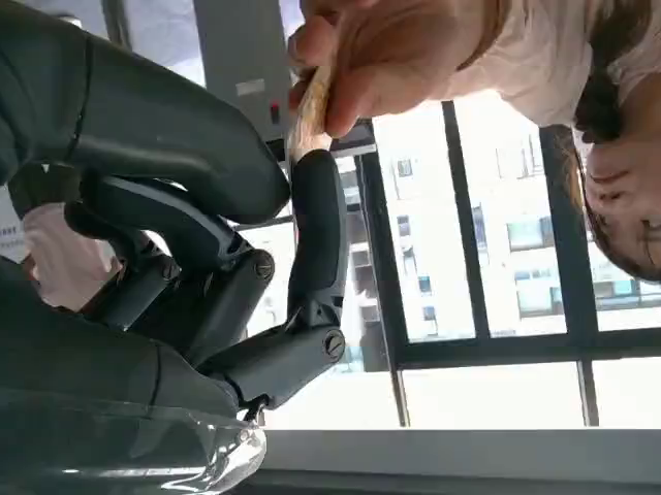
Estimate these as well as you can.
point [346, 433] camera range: 321.7 cm.
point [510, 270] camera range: 327.2 cm.
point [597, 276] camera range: 304.1 cm.
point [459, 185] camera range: 334.5 cm.
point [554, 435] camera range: 282.6 cm.
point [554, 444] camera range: 282.4 cm.
